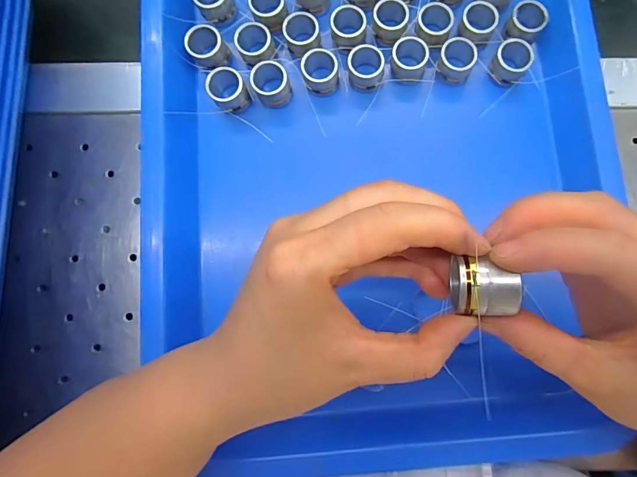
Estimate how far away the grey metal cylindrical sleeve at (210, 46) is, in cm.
28.2
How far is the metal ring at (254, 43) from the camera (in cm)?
28.2
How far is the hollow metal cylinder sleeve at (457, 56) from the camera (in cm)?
28.6
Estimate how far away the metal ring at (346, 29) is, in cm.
28.4
